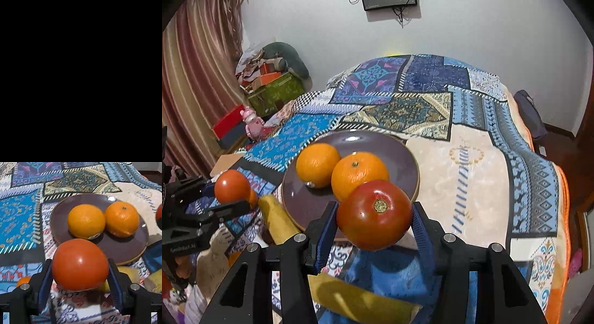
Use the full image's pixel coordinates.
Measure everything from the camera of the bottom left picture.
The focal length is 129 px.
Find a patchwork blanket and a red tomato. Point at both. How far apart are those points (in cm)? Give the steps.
Patchwork blanket: at (5, 220), depth: about 26.2 cm
Red tomato: at (80, 265), depth: about 8.7 cm
Difference across the image: about 18.2 cm
Depth difference = 26.2 - 8.7 = 17.5 cm
Total distance = sqrt(difference across the image^2 + depth difference^2) = sqrt(18.2^2 + 17.5^2) = 25.2 cm
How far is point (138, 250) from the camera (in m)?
0.204
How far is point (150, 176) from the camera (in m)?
1.848
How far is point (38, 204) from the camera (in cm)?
30.1
